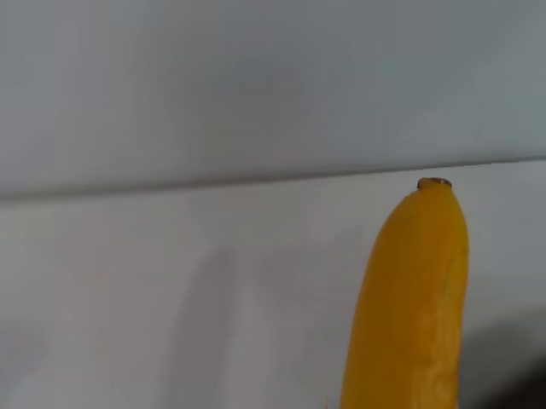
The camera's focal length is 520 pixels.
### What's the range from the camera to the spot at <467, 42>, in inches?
15.9 inches

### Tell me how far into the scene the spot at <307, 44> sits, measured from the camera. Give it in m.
0.382 meters

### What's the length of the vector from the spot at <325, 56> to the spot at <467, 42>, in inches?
4.4 inches

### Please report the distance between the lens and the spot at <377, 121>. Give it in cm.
46.4 centimeters

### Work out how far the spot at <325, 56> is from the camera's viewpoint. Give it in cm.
39.4 centimeters

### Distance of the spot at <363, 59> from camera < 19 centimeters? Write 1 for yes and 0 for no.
0

